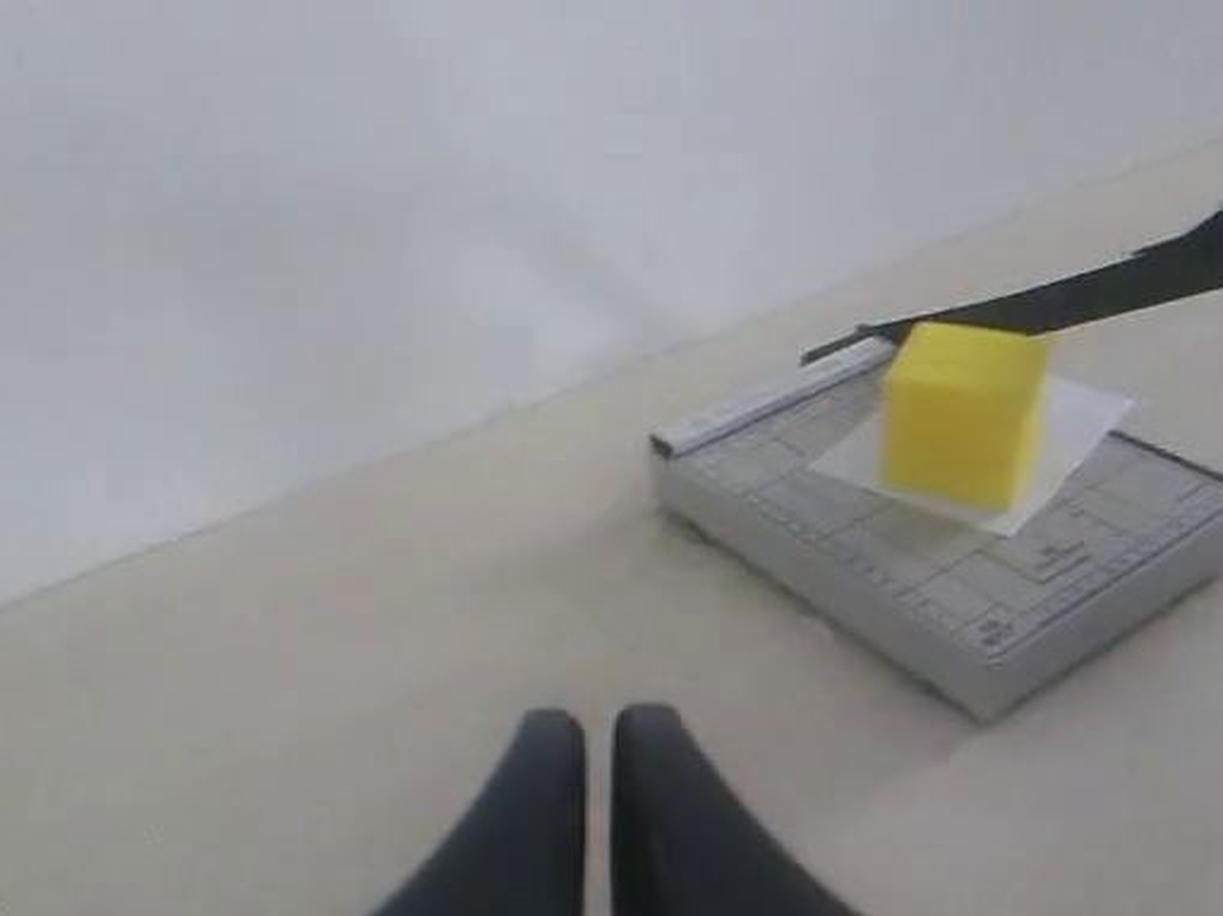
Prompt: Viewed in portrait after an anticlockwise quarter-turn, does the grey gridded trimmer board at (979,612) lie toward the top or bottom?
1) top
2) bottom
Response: 1)

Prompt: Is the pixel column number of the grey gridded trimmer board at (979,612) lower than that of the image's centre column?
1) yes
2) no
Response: 2)

